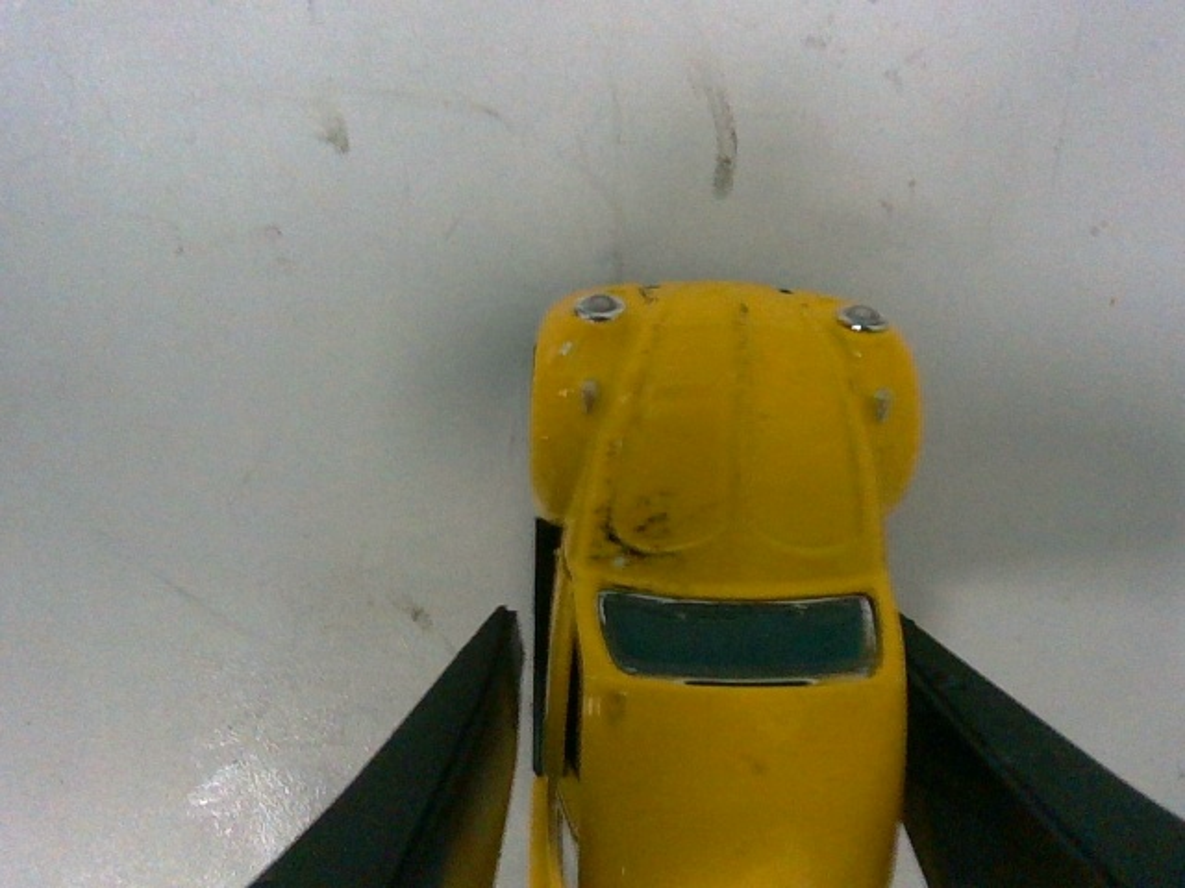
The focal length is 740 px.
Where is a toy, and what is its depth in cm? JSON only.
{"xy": [726, 430], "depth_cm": 7.9}
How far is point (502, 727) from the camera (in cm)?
9.3
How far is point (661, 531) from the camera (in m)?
0.078
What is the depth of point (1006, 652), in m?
0.120
